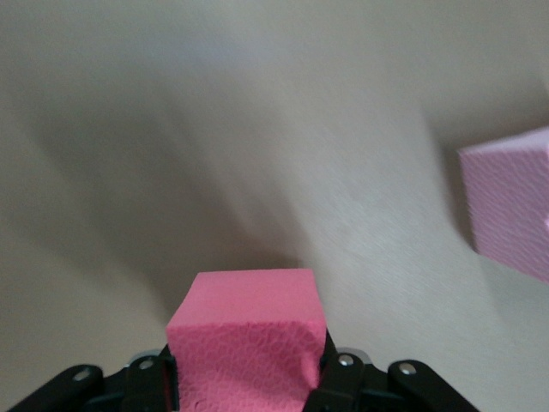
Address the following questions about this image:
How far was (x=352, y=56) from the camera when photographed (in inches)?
6.65

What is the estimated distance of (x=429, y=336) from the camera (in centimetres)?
19.1

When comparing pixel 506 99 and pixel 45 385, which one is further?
pixel 506 99

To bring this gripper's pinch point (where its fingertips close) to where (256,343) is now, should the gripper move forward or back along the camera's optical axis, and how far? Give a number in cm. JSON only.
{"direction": "back", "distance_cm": 4.8}

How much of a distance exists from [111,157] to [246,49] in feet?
0.296

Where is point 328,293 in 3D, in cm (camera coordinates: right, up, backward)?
(2.9, -4.8, -18.7)

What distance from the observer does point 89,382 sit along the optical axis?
0.102 metres

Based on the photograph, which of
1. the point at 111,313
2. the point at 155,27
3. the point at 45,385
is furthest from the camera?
the point at 111,313

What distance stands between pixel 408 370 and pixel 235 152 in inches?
4.90

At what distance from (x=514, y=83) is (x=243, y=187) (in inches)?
6.01

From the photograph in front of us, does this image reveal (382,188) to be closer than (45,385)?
No

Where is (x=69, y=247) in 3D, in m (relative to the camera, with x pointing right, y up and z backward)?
(-0.113, -0.022, -0.180)

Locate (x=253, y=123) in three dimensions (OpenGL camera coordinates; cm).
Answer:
(-1.2, 4.4, -17.3)

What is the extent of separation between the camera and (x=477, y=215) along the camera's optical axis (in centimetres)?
17.1

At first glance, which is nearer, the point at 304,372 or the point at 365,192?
the point at 304,372

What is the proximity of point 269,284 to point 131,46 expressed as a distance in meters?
0.137

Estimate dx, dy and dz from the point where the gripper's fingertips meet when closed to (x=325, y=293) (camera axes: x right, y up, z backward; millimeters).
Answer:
(38, 12, -23)

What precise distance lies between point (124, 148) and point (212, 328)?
0.110m

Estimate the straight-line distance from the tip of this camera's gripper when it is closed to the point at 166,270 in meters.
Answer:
0.059

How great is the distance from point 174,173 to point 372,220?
0.359 ft

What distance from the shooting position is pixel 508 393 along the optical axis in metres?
0.197

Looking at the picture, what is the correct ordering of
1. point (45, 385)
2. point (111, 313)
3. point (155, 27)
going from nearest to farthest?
1. point (45, 385)
2. point (155, 27)
3. point (111, 313)

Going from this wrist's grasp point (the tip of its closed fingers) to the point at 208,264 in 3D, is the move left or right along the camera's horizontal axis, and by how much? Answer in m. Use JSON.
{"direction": "left", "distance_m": 0.027}

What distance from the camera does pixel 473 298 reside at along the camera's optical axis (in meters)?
0.189

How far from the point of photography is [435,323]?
7.50 inches

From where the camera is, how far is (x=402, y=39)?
0.552 ft

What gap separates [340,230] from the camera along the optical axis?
0.182m
